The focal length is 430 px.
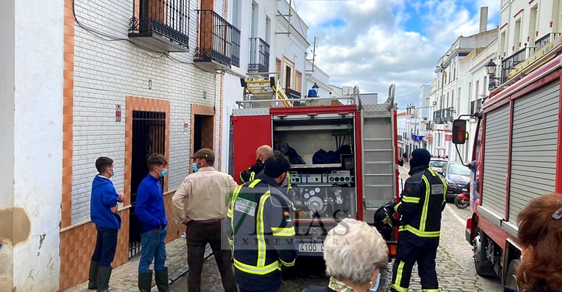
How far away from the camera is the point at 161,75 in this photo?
7.61m

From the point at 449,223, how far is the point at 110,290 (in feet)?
27.9

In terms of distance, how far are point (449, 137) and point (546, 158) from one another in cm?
2533

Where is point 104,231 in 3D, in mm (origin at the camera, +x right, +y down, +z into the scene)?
(-2068, 1000, 5035)

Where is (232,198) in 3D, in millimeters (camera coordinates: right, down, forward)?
(-415, 451, 3709)

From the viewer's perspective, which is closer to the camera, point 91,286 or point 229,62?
point 91,286

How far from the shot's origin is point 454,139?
7.01 metres

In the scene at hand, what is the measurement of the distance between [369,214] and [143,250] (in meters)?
3.05

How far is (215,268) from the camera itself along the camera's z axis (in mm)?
6664

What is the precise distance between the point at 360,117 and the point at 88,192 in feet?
12.5

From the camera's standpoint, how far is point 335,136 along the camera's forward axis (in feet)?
25.1

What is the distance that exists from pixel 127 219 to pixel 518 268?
5.66 metres

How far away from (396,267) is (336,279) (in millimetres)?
3017

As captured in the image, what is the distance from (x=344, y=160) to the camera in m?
6.83

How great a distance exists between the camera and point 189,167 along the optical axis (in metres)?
9.02

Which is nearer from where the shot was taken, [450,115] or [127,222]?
[127,222]

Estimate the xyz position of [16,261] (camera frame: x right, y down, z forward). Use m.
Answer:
(-2.75, 1.20, 4.47)

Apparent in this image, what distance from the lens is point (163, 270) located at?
5273 millimetres

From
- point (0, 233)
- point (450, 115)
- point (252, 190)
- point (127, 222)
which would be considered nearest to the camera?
point (252, 190)

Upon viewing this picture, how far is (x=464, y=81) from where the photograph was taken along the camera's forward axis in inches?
1204

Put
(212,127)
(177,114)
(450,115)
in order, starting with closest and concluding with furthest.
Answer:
1. (177,114)
2. (212,127)
3. (450,115)

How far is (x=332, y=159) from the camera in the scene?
704 cm

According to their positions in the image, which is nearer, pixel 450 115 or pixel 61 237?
pixel 61 237
